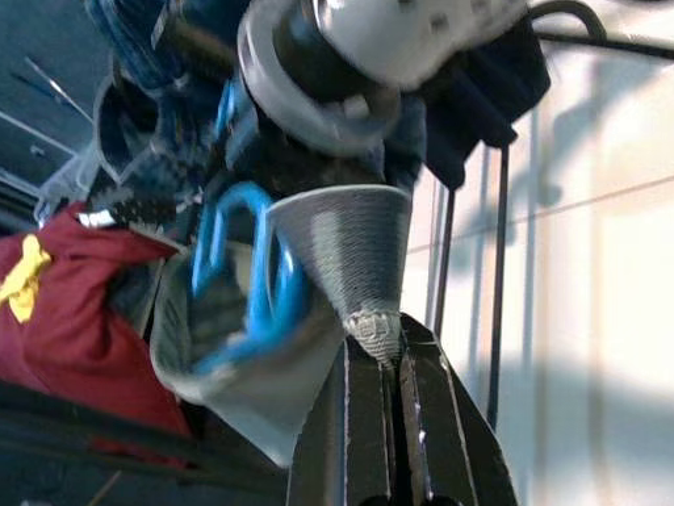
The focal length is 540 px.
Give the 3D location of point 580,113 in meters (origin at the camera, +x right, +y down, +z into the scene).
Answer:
(0.492, -0.282, 1.062)

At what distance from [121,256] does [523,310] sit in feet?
3.167

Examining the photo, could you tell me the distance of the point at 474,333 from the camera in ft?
3.261

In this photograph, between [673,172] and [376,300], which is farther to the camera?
[673,172]

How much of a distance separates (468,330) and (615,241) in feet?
0.999

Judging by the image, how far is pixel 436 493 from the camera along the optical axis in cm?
6.5

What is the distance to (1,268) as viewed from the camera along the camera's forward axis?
59.59 inches

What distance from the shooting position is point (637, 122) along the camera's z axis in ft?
3.160

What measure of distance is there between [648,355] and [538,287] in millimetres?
221

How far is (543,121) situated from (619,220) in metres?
0.309

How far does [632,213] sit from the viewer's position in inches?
35.25

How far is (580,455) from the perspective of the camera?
785mm

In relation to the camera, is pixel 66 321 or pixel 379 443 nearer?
pixel 379 443

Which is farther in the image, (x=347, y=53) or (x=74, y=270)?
(x=74, y=270)

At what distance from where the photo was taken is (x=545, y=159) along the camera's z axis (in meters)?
1.068

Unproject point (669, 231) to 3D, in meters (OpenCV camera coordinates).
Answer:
(0.540, -0.034, 0.842)

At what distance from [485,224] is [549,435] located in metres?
0.442

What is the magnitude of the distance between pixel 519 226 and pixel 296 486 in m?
1.037

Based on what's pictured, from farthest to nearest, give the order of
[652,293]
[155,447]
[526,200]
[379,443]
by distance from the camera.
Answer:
[526,200], [652,293], [155,447], [379,443]

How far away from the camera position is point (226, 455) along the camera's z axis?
1.289ft

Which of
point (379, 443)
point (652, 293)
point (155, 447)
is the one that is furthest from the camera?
point (652, 293)

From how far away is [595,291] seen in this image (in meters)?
0.878

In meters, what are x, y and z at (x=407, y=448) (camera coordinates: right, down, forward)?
(0.010, 0.027, 0.073)
